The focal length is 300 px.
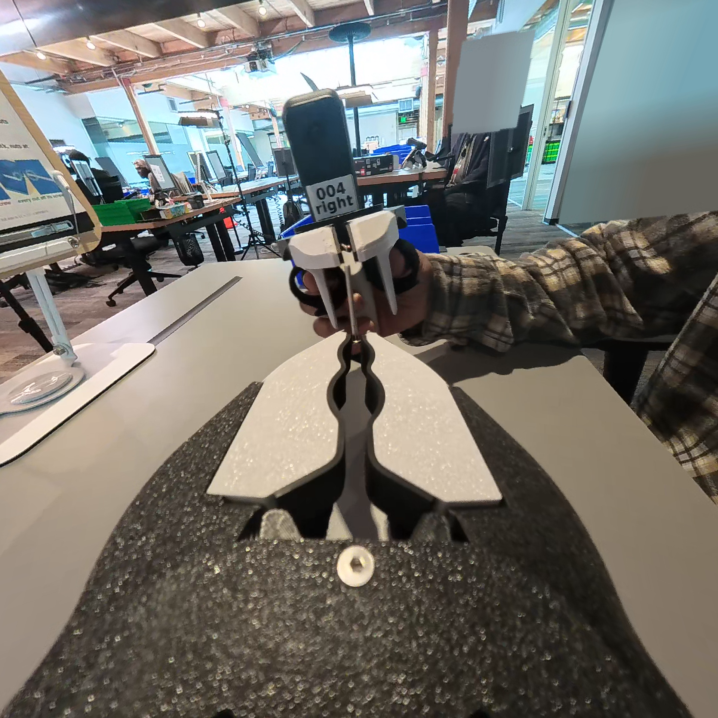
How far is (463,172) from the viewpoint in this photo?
1.677 meters

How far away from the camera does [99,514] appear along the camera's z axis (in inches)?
9.28

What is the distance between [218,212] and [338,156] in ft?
10.075

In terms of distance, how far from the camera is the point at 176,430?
0.304m

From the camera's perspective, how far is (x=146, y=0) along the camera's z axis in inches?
127.24

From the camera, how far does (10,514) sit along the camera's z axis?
9.57 inches

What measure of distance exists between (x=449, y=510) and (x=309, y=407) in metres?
0.044

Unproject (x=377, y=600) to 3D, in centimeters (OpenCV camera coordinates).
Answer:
(0.3, 3.7, 4.6)

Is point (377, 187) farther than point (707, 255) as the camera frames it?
Yes

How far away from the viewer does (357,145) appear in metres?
3.191

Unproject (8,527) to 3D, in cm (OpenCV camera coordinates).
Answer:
(-27.1, 13.0, 23.3)

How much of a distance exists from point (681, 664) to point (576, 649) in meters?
0.187

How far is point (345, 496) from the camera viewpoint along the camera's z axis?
0.746ft

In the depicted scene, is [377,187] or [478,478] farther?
[377,187]

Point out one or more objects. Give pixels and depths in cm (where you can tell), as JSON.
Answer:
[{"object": "small nut", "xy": [356, 340]}, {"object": "grey table", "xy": [505, 408], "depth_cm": 28.6}]

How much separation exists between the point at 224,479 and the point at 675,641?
9.04 inches

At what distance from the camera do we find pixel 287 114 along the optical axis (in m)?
0.211

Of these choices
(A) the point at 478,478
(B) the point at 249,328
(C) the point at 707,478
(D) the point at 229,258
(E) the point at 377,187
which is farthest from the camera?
(D) the point at 229,258
